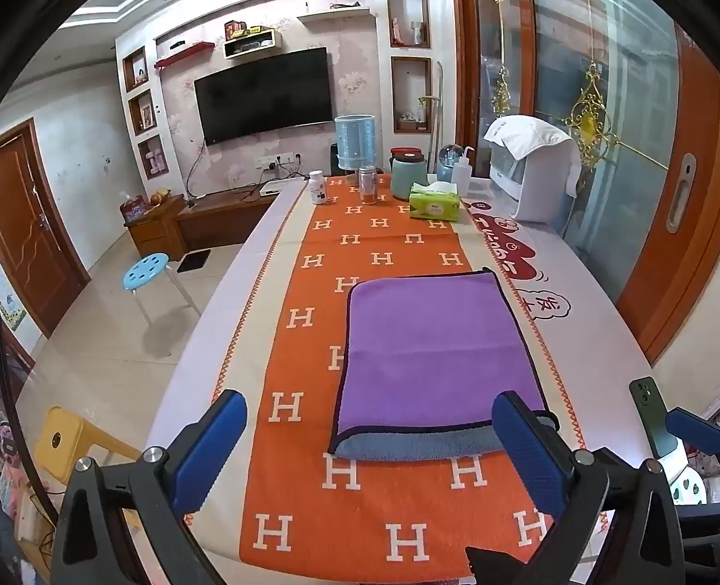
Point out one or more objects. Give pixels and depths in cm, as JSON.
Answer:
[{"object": "squeeze bottle", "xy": [461, 171], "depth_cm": 84.8}, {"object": "tabletop", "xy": [573, 329], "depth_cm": 43.4}, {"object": "orange H-patterned runner", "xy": [320, 521], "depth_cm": 25.0}, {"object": "small tin", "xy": [368, 183], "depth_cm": 81.9}, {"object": "white appliance", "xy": [539, 177], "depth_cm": 63.7}, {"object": "green tissue box", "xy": [434, 203], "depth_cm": 72.8}]

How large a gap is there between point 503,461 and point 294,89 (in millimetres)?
2428

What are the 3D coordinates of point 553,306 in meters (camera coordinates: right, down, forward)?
(0.379, 0.021, 0.485)

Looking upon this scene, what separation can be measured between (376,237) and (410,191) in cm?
18.5

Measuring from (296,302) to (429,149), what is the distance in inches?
79.17

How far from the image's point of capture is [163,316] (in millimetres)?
1700

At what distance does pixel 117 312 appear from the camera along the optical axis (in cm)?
178.3

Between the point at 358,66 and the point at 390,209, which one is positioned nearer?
the point at 390,209

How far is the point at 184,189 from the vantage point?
2261 millimetres

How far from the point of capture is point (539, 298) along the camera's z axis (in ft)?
1.66

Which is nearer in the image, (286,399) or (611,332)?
(286,399)

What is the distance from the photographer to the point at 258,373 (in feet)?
1.37

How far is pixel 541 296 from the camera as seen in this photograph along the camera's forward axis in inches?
20.03

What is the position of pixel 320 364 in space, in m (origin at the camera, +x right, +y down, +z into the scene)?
(-0.059, 0.106, 0.426)

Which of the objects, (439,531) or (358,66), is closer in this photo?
(439,531)

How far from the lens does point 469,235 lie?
2.283 feet

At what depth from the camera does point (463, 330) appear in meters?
0.45

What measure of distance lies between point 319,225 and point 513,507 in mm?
746
